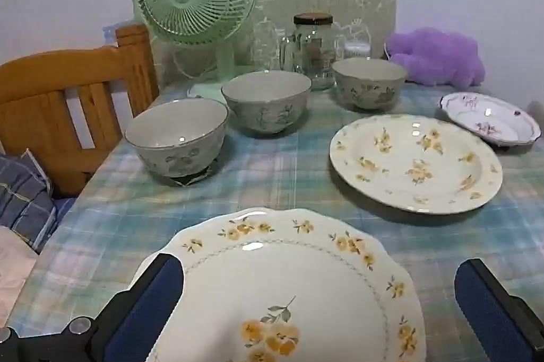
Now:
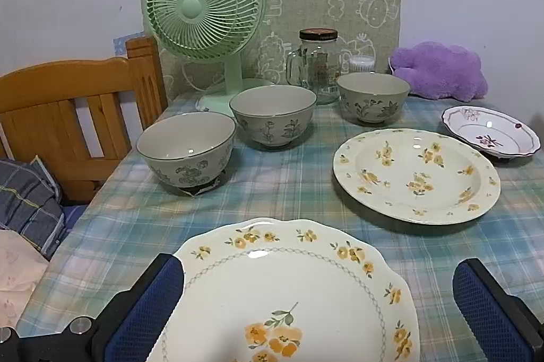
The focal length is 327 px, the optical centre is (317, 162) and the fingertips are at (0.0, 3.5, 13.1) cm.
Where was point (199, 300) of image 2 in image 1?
[191, 295]
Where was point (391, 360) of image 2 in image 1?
[395, 358]
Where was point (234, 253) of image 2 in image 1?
[227, 245]
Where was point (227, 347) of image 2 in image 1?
[222, 345]
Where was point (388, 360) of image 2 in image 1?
[392, 357]
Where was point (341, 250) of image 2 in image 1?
[340, 241]
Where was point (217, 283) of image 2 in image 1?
[209, 277]
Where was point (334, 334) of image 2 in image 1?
[334, 330]
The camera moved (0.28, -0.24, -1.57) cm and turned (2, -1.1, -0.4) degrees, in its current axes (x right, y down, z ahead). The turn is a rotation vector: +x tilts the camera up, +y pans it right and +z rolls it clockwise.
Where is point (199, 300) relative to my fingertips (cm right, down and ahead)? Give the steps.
In image 1: (191, 295)
Lens distortion: too large to triangulate
Depth by eye ≈ 24.7 cm
Right of the camera ≈ -10.0 cm
Down from the camera ≈ 11.7 cm
Offset = (right, down, depth) - fingertips = (-10.0, 11.7, 24.7) - (0.0, 3.5, 13.1) = (-10.0, 8.2, 11.6) cm
Would the fingertips close on that exact spot? no
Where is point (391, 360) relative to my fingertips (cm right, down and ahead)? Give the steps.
In image 1: (395, 358)
Lens distortion: too large to triangulate
Depth by eye ≈ 19.1 cm
Right of the camera ≈ 5.1 cm
Down from the camera ≈ 13.7 cm
Offset = (right, down, depth) - fingertips = (5.1, 13.7, 19.1) - (0.0, 3.5, 13.1) = (5.1, 10.2, 6.0) cm
Would the fingertips close on that exact spot? no
